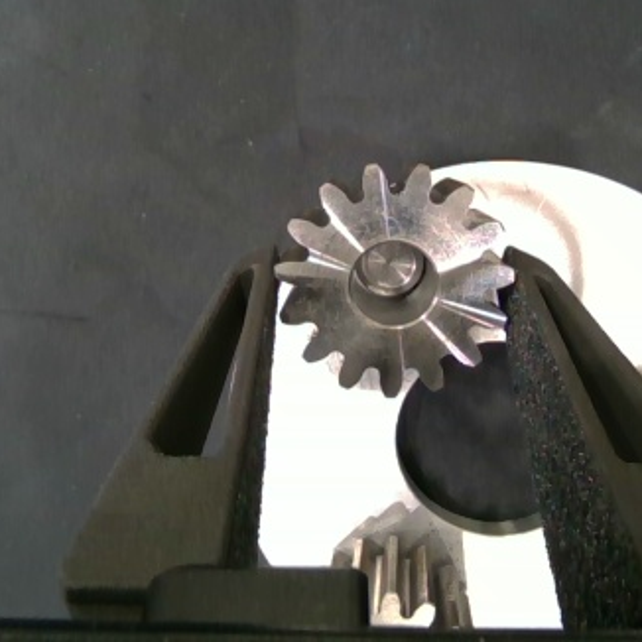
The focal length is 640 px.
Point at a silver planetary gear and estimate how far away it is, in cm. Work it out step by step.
Position in the image: (398, 278)
Edges: (292, 292), (503, 264)
Apparent span = √((503 − 292)² + (292 − 264)²) = 213 px
Physical span ≈ 3.8 cm
Depth = focal length × physical span / apparent span = 640 × 3.8 / 213 = 11.4 cm
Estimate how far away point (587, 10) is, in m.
0.154
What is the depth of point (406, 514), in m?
0.164
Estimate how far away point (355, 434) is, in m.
0.163
